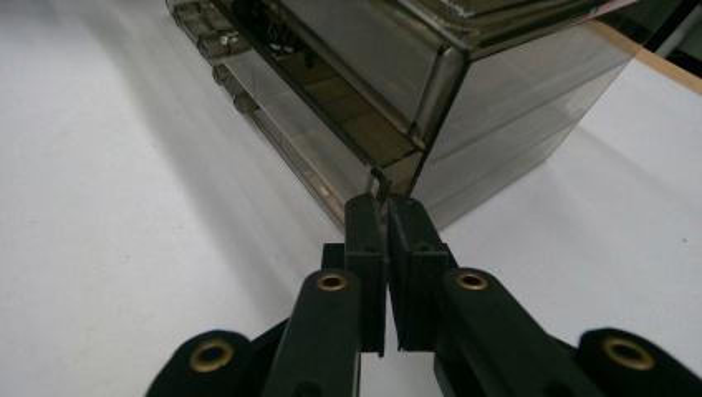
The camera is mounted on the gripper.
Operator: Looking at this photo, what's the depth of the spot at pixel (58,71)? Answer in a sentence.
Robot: The spot at pixel (58,71) has a depth from the camera of 7.9 inches.
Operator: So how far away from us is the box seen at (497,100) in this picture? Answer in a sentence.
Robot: The box seen at (497,100) lies at roughly 3.8 inches from the camera.
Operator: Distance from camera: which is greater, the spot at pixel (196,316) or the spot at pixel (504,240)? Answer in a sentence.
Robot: For the spot at pixel (196,316) versus the spot at pixel (504,240), the deeper object is the spot at pixel (504,240).
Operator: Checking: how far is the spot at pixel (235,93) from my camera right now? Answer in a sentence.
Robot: Seen from the camera, the spot at pixel (235,93) lies at a depth of 7.5 inches.
